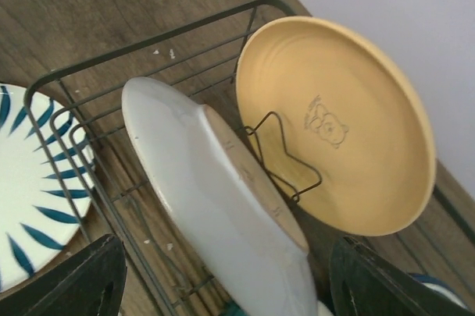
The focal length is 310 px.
[request] Does hugging the left side of the frame give more or less clearance from the dish rack at (133,47) than hugging the right side?
[reply] Less
[request] Which way should the orange-yellow plate at (350,112) be pushed to move it toward the nearest side edge of the photo, right or left?
[reply] Right
